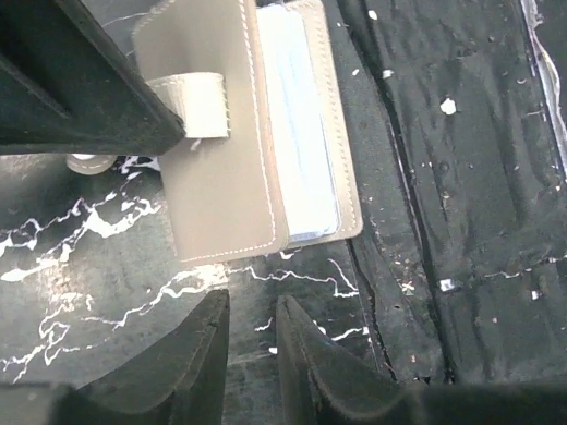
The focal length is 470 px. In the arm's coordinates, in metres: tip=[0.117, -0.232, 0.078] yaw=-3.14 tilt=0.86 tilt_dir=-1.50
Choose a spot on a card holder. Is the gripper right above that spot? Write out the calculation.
Card holder: at (196, 36)
Going straight down, the gripper lands at: (263, 283)
Error right in the picture ≈ -0.022 m
Error up in the picture ≈ 0.093 m
Picture right, in the arm's axes = (cos(yaw), sin(yaw)) = (cos(-3.14), sin(-3.14)) = (-1.000, -0.002)
Picture up, in the arm's axes = (-sin(yaw), cos(yaw)) = (0.002, -1.000)
Move = error right × picture right + error up × picture up = -0.022 × (-1.000, -0.002) + 0.093 × (0.002, -1.000) = (0.022, -0.093) m
New position = tip + move = (0.117, -0.232) + (0.022, -0.093) = (0.139, -0.325) m
Length of the move = √(0.022² + (-0.093)²) = 0.096 m
Lined up (within 0.02 m)? 0.096 ≥ 0.02, so no
